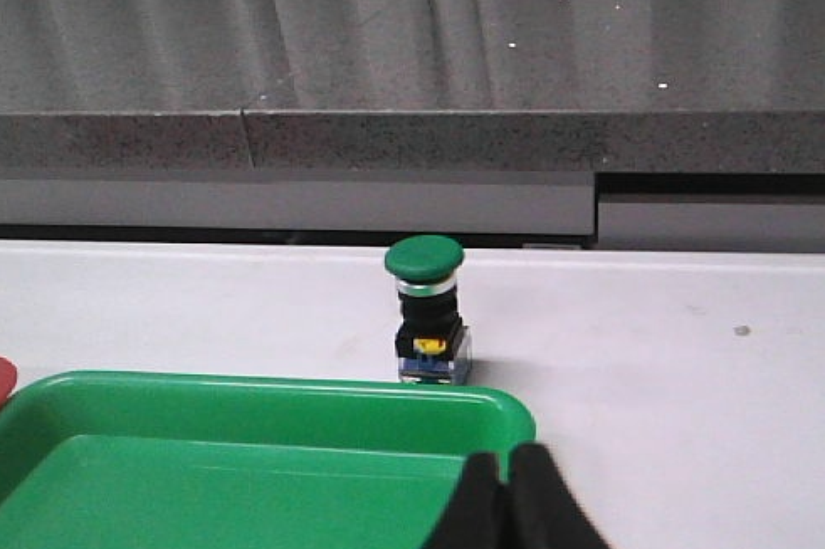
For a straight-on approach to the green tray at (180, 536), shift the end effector 136mm left and 148mm down.
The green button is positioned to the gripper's left.
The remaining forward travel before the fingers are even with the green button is 269mm.
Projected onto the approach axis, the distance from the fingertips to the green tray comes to 188mm.
